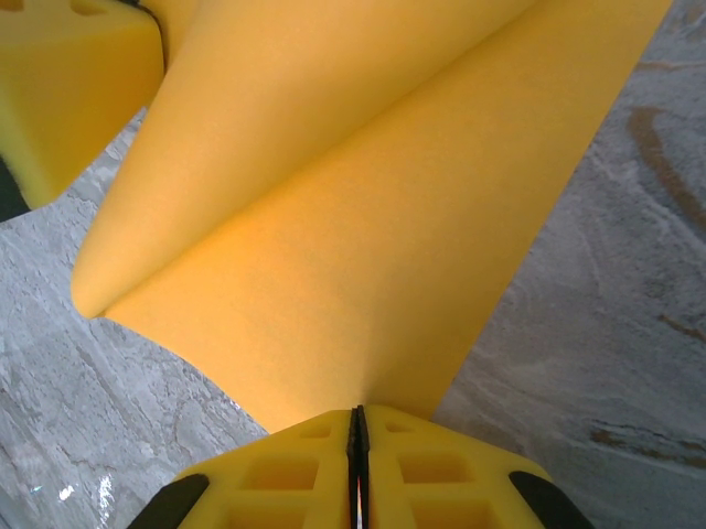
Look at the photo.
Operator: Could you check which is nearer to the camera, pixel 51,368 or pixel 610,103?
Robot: Pixel 610,103
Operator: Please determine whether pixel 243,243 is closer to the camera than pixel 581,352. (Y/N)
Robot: N
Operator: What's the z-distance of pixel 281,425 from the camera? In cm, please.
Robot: About 10.9 cm
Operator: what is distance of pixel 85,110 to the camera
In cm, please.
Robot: About 7.9 cm
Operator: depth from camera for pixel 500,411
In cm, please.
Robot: About 7.8 cm
